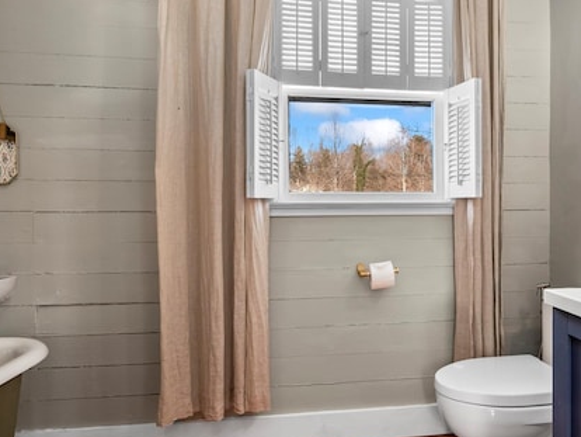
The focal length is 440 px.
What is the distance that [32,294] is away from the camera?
1.92m

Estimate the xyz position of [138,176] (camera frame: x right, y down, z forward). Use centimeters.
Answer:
(-67, -19, 194)

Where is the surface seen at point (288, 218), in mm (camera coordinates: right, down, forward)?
(-9, -3, 2022)

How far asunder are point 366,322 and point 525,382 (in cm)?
70

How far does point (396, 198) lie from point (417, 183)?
0.57 ft

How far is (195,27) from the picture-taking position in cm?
183

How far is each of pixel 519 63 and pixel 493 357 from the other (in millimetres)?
1408

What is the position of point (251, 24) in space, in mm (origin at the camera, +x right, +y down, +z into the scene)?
(-165, -834, 1846)

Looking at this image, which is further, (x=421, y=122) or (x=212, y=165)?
(x=421, y=122)

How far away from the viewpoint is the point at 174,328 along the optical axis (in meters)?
1.86

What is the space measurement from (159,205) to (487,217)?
1459mm

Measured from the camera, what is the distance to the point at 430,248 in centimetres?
209

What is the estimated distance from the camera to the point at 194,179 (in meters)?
1.90

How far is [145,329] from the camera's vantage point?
1.98m

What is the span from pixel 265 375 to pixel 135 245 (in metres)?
0.81

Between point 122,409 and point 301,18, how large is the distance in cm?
193

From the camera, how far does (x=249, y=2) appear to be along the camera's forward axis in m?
1.83

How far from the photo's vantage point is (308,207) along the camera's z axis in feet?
6.63

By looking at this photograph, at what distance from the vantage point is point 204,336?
1.89 m
